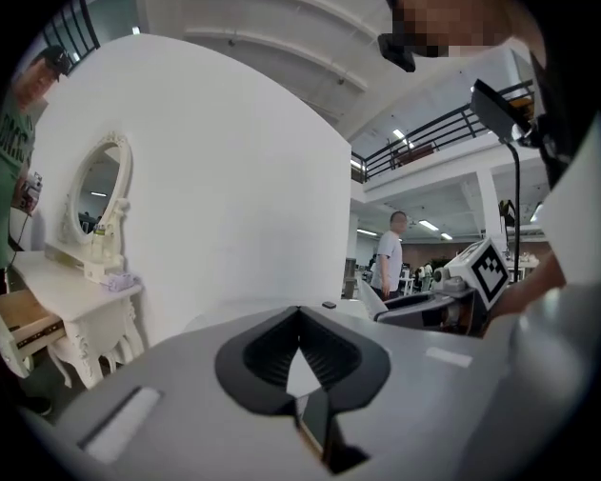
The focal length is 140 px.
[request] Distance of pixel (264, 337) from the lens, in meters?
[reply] Maybe 0.07 m.
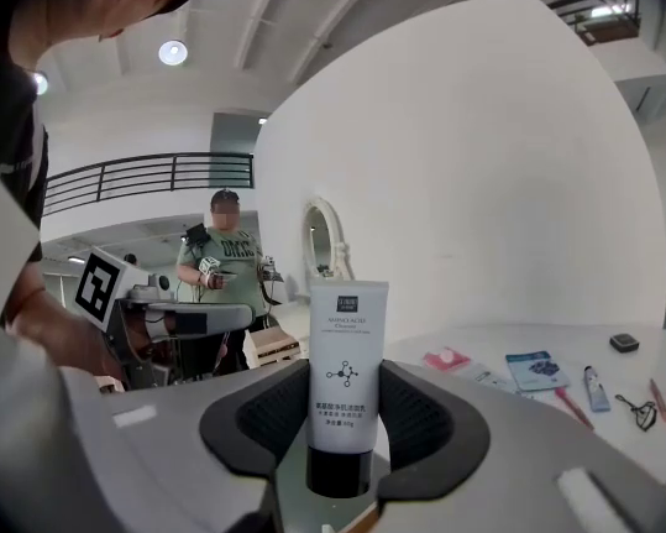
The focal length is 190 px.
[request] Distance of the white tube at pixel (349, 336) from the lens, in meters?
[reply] Maybe 0.10 m.
